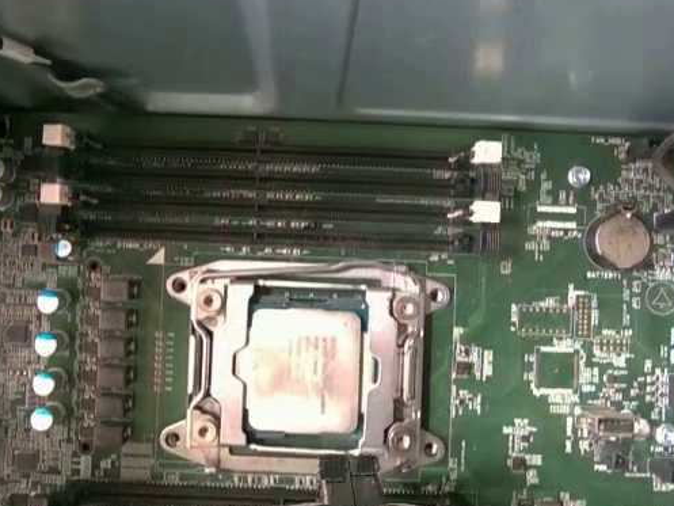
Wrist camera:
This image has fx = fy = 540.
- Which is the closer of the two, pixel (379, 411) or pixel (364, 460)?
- pixel (364, 460)
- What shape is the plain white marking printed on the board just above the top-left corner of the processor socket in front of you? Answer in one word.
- Triangle
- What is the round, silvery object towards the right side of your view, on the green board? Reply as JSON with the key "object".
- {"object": "coin cell battery"}
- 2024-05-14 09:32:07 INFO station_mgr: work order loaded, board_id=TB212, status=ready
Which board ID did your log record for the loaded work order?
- Board ID TB212
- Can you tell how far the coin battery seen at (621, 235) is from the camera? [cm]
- 19.8 centimeters
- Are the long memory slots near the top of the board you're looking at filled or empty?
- The memory slots are empty.
